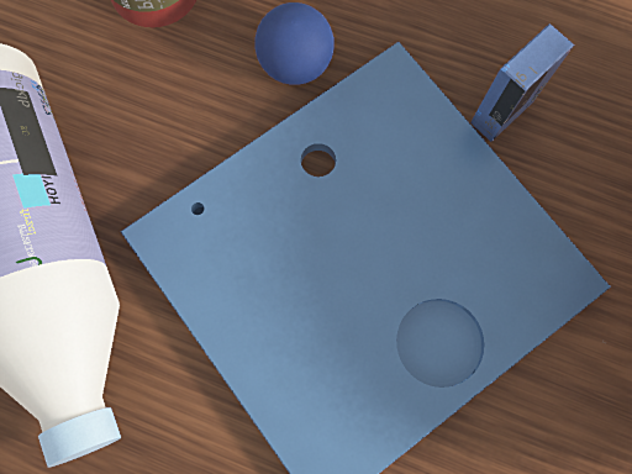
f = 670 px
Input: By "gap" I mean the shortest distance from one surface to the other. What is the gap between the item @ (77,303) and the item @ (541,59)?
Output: approx. 8 inches
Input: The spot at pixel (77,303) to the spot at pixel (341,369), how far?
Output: approx. 5 inches
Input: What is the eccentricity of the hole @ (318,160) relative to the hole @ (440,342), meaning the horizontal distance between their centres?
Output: approx. 4 inches
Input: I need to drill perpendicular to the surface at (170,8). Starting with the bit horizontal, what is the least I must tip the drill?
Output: approx. 1°
